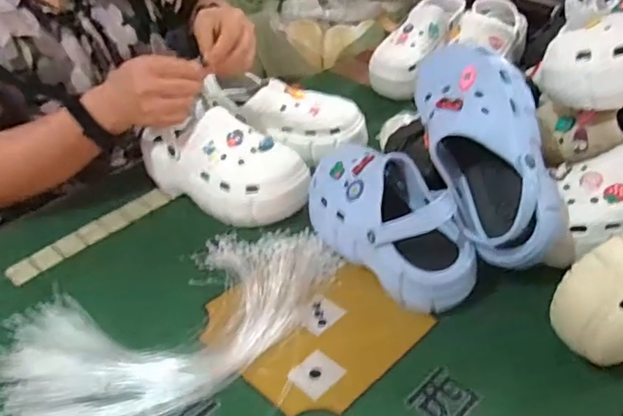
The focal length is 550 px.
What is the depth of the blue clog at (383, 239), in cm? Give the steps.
Opposite edges: (320, 162), (474, 288)
Actual span: about 23.0 cm
Span in the image = sqrt((474 - 320)^2 + (288 - 162)^2) = 199 px
Depth = focal length * actual span / span in the image = 550 * 23.0 / 199 = 63.6 cm
